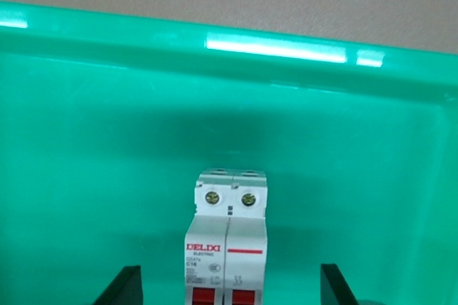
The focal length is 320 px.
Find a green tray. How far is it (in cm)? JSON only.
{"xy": [85, 163], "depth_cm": 19.9}
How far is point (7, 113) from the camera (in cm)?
19.3
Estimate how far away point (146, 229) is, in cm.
20.7
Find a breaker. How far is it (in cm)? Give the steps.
Position in the image: (227, 254)
Edge pixels: (185, 251), (266, 254)
Size in the image = sqrt((266 - 185)**2 + (254 - 251)**2) = 81 px
Real size ~ 3.7 cm
Depth = focal length * real size / size in the image = 320 * 3.7 / 81 = 14.6 cm
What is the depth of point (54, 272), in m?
0.215
